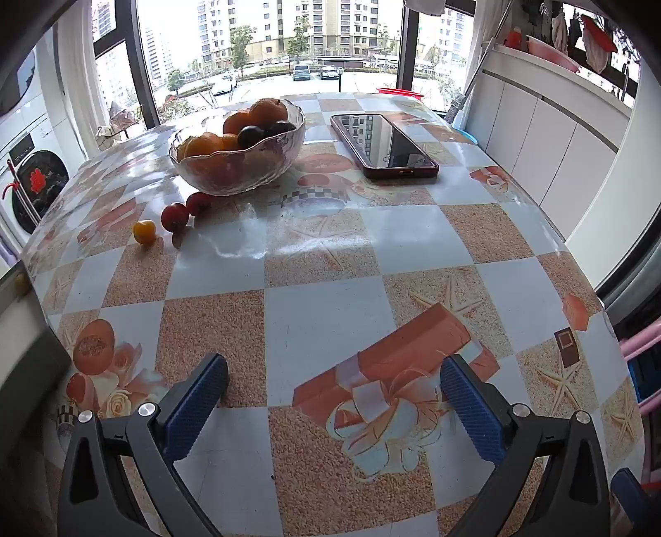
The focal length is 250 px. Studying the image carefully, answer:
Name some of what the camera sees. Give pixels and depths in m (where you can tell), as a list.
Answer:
- phone (381, 144): 0.229 m
- glass bowl (237, 159)

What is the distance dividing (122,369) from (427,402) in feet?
0.546

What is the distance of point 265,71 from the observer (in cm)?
223.9

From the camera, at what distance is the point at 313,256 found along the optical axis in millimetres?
152

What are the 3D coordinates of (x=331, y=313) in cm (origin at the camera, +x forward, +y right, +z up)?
(13.0, -0.1, -1.6)

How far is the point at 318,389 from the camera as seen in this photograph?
0.350ft

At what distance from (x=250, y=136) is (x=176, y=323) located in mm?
156

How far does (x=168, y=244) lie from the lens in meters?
0.162

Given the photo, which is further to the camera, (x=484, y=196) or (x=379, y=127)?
(x=379, y=127)

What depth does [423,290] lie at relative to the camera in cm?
13.7

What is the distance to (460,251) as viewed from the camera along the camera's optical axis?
0.155 meters

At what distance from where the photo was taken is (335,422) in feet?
0.321

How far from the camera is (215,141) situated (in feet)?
0.523

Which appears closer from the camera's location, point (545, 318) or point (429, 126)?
point (545, 318)

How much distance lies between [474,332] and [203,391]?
0.134 meters

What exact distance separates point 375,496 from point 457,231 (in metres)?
0.171

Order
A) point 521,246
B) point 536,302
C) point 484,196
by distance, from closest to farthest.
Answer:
1. point 536,302
2. point 521,246
3. point 484,196

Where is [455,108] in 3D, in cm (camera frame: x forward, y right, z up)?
(119.2, 77.1, 109.8)
